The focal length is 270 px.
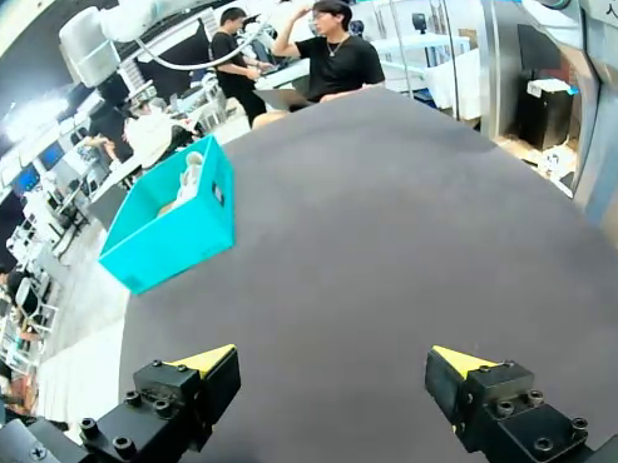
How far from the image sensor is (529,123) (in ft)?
4.711

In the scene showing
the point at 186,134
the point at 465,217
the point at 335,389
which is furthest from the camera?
the point at 186,134

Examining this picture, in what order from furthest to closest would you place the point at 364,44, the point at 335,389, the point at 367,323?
the point at 364,44 > the point at 367,323 > the point at 335,389

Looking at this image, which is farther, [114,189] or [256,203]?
[114,189]

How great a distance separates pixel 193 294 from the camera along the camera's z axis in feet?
1.542

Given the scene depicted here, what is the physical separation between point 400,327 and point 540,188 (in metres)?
0.400

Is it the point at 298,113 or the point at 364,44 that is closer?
the point at 298,113

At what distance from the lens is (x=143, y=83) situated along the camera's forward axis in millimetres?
4143

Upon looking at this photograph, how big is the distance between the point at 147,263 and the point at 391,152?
600 mm

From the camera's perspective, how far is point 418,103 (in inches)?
29.54

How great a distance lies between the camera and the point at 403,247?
38.9 cm

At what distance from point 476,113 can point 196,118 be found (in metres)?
2.306

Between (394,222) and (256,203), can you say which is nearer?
(394,222)

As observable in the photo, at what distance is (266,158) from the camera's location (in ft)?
2.513

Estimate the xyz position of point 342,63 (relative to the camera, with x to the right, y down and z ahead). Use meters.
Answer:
(0.157, -0.909, 1.209)

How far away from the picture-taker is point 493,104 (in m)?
1.437

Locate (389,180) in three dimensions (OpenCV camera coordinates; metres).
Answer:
(0.160, -0.104, 0.511)

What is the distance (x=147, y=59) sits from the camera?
3860mm

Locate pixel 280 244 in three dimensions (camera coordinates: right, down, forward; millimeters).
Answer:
(-53, 24, 484)

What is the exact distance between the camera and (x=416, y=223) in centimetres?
41.2

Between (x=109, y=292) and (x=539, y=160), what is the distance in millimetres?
3991

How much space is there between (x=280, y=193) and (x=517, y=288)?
506 millimetres

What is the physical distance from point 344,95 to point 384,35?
13.639 feet
